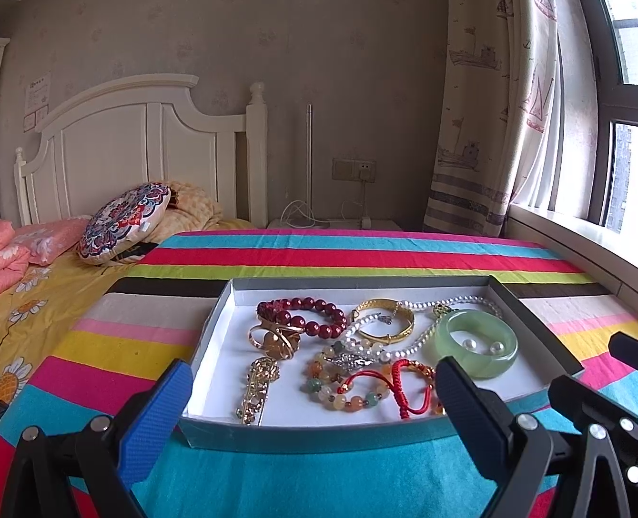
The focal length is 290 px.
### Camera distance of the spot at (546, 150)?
approximately 62.7 cm

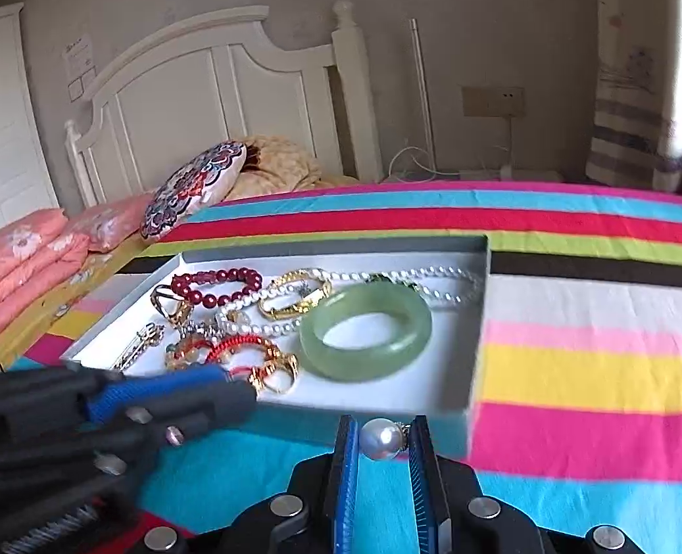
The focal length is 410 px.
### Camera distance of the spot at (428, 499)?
approximately 8.0 cm

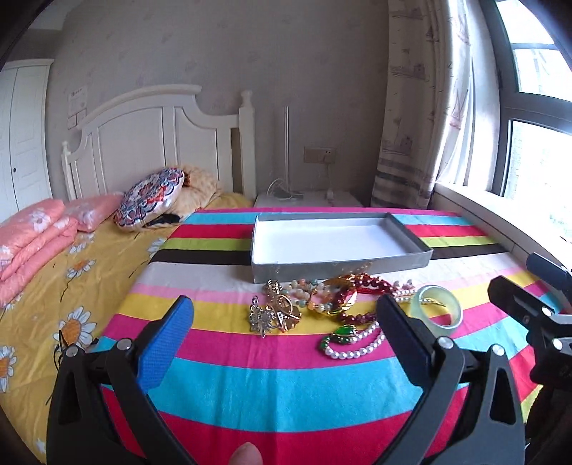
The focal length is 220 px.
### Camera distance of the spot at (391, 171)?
approximately 87.0 cm

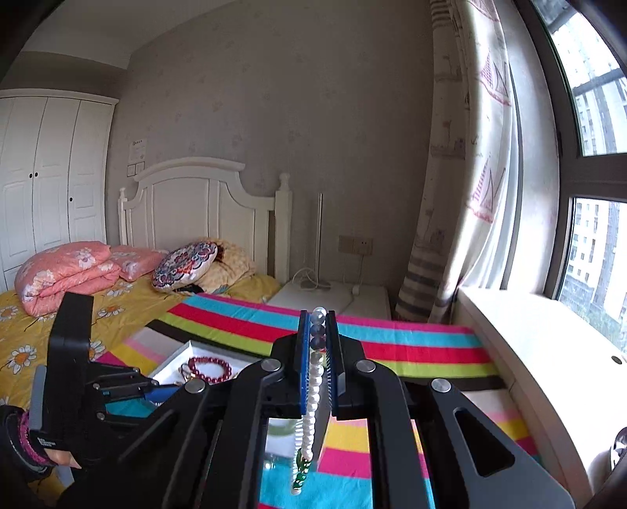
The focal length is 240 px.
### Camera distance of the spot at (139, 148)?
approximately 145.9 cm

